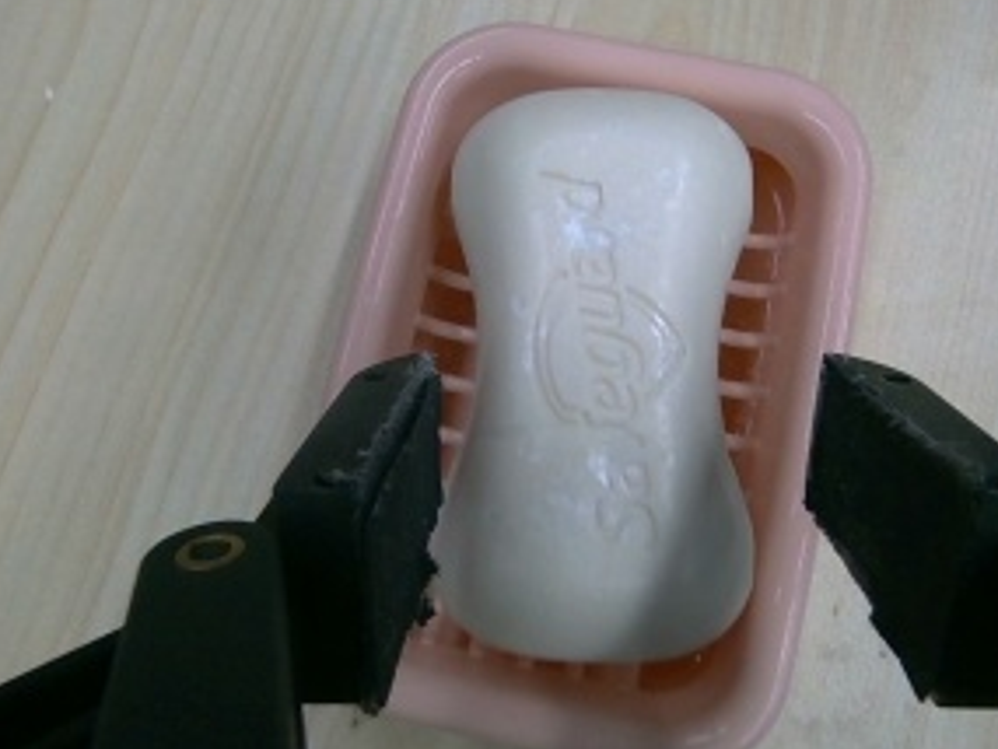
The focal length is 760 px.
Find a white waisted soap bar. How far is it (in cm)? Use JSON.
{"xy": [593, 533], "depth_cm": 11.0}
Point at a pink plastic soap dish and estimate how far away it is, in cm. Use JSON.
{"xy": [660, 719], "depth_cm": 12.1}
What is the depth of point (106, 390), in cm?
16.3
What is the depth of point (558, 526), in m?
0.110
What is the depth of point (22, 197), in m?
0.170
